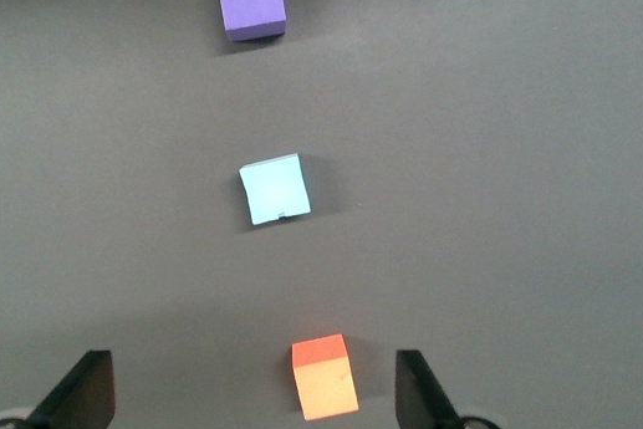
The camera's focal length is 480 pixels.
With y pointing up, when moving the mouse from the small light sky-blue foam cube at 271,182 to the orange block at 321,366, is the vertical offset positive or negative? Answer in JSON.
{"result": "negative"}
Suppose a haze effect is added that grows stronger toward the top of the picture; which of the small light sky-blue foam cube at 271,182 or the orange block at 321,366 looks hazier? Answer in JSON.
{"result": "the small light sky-blue foam cube"}
